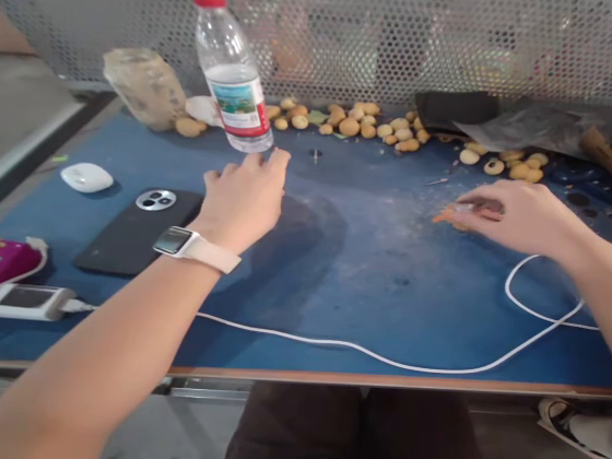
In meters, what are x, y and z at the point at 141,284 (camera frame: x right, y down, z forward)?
(-0.132, 0.062, 0.298)

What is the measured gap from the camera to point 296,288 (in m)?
0.356

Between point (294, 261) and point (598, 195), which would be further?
point (598, 195)

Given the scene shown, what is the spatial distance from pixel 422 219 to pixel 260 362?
290 millimetres

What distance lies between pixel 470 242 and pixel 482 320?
0.439 feet

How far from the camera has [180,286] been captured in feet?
0.990

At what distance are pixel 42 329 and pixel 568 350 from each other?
0.502m

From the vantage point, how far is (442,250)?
1.258 ft

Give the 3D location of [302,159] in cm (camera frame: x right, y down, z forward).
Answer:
(0.0, -13.1, 52.9)

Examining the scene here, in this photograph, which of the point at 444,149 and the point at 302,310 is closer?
the point at 302,310

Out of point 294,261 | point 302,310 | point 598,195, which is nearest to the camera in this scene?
point 302,310

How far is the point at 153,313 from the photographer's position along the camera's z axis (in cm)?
28.9

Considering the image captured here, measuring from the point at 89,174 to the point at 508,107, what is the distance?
600mm

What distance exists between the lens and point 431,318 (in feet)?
1.026

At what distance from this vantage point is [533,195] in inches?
12.51

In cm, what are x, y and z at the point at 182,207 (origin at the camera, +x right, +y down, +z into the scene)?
(-14.7, -3.2, 45.7)

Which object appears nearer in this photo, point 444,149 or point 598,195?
point 598,195

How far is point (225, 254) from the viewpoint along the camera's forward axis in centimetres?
31.3

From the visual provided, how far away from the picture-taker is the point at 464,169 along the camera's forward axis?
50.1 cm

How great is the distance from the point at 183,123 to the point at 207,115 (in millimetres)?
41

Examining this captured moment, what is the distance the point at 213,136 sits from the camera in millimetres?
600

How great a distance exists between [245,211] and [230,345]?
0.546ft

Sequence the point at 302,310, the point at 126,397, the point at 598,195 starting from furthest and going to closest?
the point at 598,195
the point at 302,310
the point at 126,397
